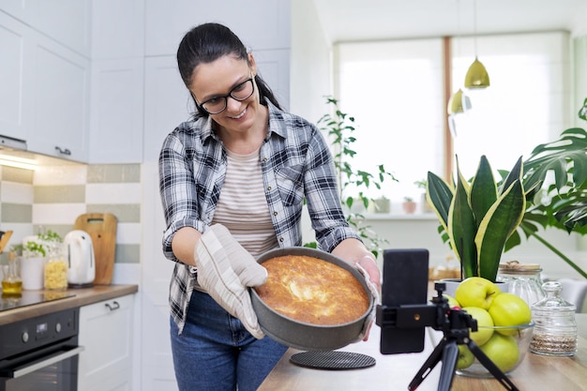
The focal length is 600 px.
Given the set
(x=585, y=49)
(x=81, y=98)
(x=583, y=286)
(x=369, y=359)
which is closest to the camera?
(x=369, y=359)

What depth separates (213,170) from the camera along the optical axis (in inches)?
57.1

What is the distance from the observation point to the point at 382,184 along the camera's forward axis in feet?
18.2

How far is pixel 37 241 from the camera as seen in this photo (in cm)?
289

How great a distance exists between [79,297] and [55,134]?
0.81m

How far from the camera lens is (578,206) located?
155 centimetres

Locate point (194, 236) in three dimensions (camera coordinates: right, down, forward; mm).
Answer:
(-199, 83, 1205)

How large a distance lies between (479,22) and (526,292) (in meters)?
4.34

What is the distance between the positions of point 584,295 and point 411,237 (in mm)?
2802

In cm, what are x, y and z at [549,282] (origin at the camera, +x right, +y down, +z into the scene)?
(50, 17, 117)

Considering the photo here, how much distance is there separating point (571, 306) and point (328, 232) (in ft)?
1.76

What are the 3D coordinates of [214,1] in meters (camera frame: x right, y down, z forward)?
(-0.39, -0.96, 2.97)

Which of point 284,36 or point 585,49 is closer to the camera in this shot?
point 284,36

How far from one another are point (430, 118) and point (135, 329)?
3.47 metres

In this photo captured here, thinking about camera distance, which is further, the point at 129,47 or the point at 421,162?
the point at 421,162

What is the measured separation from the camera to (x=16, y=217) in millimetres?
3033

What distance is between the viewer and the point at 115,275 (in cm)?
307

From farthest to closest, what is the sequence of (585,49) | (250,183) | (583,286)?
(585,49), (583,286), (250,183)

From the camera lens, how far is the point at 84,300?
2555mm

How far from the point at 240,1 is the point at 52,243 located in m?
1.49

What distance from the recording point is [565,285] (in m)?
2.65

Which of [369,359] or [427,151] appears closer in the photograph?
[369,359]

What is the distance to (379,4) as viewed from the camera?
4.63m
